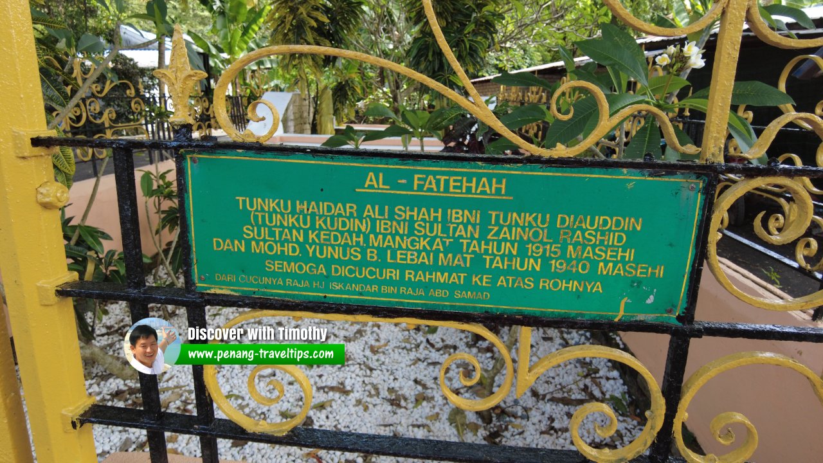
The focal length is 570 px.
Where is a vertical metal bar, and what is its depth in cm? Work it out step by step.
Location: (196, 310)
Edges: (176, 127), (208, 460)
Apparent span = √((208 − 176)² + (460 − 127)²) = 335 px
Real span ≈ 40.4 cm
Depth = focal length × real span / apparent span = 570 × 40.4 / 335 = 68.7 cm
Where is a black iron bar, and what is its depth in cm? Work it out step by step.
Location: (137, 286)
Edges: (120, 147), (157, 462)
Apparent span = √((157 − 120)² + (462 − 147)²) = 317 px
Real span ≈ 37.1 cm
Depth = focal length × real span / apparent span = 570 × 37.1 / 317 = 66.7 cm
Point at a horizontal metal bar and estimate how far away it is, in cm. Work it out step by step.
Location: (373, 310)
Edges: (56, 290), (699, 330)
Apparent span = √((699 − 56)² + (330 − 290)²) = 644 px
Real span ≈ 74.5 cm
Depth = focal length × real span / apparent span = 570 × 74.5 / 644 = 65.9 cm
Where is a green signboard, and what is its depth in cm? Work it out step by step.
Location: (443, 233)
Edges: (188, 217), (694, 245)
Apparent span = √((694 − 188)² + (245 − 217)²) = 507 px
Real span ≈ 55.5 cm
Depth = focal length × real span / apparent span = 570 × 55.5 / 507 = 62.4 cm
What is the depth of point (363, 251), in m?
0.64
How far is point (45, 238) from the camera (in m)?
0.66
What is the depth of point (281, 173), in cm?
62.7
